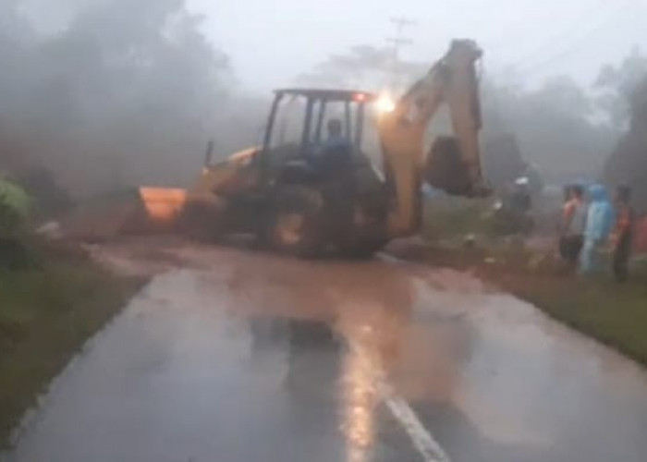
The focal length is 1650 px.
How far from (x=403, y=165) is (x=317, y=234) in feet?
6.64

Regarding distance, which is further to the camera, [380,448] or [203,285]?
[203,285]

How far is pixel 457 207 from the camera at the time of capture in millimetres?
40312

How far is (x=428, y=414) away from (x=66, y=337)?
513 centimetres

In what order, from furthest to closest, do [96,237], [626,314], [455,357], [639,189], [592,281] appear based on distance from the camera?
[639,189] > [96,237] > [592,281] > [626,314] > [455,357]

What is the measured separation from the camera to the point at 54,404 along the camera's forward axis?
42.9 feet

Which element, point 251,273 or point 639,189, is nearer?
point 251,273

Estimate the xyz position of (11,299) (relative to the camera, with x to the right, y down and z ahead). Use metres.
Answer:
(-3.67, 0.81, 19.45)

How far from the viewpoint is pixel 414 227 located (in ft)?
101

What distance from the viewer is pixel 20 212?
2620 cm

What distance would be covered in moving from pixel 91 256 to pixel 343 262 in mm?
4606

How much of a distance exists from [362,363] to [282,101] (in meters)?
17.1

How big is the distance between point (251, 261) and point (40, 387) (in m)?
15.1

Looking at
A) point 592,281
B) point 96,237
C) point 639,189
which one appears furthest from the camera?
point 639,189

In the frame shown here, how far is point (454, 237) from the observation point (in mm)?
35031

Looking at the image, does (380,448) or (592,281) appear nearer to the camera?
(380,448)

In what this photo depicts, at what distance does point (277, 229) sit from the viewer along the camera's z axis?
31844 mm

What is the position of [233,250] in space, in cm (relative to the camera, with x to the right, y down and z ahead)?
(-171, 38, 3138)

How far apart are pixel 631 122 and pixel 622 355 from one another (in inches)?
1315

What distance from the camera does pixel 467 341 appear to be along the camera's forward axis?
18.1 metres

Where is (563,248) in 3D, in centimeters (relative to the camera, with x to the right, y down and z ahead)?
(380, 27, 2619)

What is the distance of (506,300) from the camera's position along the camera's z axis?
22.7 m

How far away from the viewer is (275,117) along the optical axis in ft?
106
